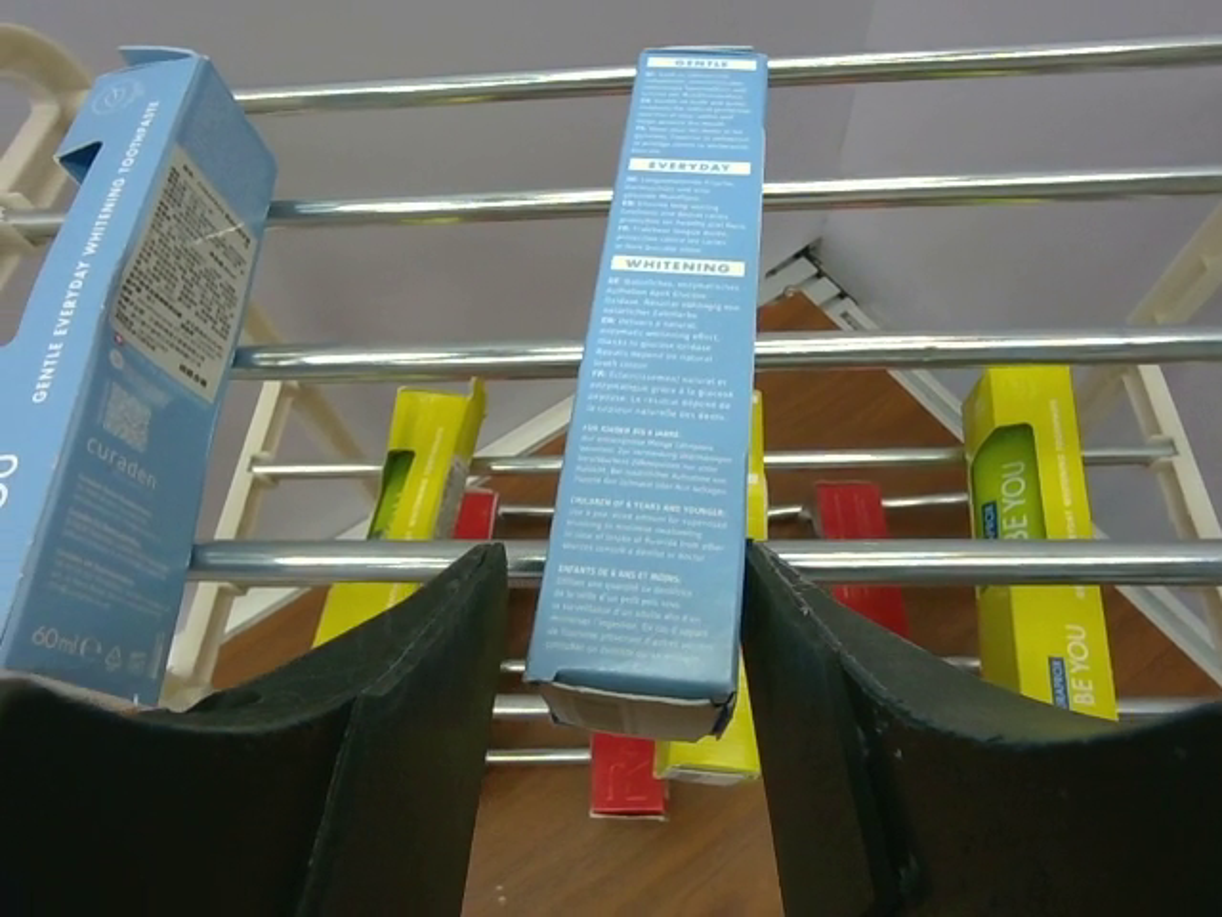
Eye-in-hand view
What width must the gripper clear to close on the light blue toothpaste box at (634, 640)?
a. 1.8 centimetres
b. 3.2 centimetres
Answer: b.
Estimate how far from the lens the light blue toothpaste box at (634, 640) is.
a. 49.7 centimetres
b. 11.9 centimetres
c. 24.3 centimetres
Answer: b.
